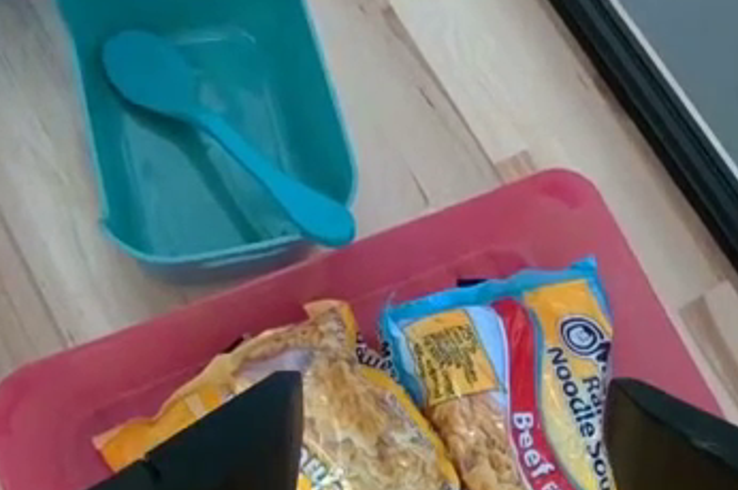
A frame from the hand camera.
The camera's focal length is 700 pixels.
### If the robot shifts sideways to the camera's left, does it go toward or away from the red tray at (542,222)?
away from

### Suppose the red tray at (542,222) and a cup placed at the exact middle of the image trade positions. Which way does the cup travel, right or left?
right

